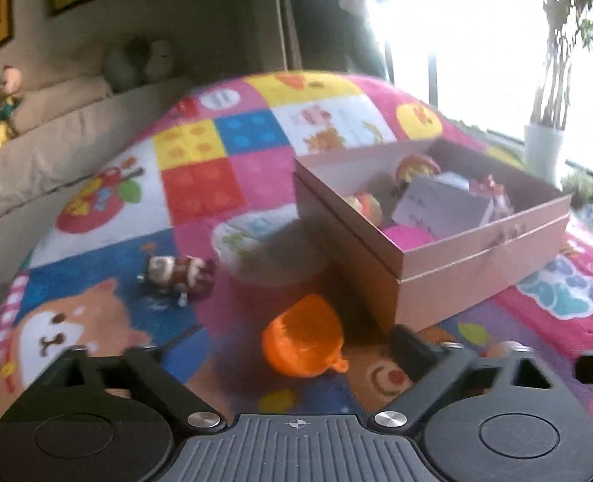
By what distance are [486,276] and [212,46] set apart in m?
1.330

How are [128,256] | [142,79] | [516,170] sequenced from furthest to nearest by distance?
[142,79], [128,256], [516,170]

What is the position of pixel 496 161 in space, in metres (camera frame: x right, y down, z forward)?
(0.208, -0.084, 0.276)

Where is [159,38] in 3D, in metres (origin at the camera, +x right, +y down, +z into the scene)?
(-0.570, -0.853, 1.042)

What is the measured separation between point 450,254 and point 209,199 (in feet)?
0.997

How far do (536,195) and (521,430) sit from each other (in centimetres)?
27.3

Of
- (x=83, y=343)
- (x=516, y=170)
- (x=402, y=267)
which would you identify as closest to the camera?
(x=402, y=267)

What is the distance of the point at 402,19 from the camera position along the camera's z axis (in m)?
2.007

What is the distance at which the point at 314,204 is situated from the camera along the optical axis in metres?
0.274

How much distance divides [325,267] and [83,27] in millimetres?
1469

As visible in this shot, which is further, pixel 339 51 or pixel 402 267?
pixel 339 51

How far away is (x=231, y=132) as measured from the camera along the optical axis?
46.0 centimetres

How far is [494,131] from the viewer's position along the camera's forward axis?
6.582 ft

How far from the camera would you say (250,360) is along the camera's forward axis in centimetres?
19.0

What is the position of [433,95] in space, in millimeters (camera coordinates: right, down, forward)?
(1259, -1355, 2523)

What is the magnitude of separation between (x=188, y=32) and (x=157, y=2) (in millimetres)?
221

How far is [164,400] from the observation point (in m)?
0.065

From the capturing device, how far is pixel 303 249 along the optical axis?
29.2 centimetres

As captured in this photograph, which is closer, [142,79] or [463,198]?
[463,198]

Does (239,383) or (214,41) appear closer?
(239,383)

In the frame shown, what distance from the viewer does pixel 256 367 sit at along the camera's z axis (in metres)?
0.184

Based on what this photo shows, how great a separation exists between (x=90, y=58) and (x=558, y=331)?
1499 millimetres

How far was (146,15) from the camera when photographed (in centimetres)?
97.7
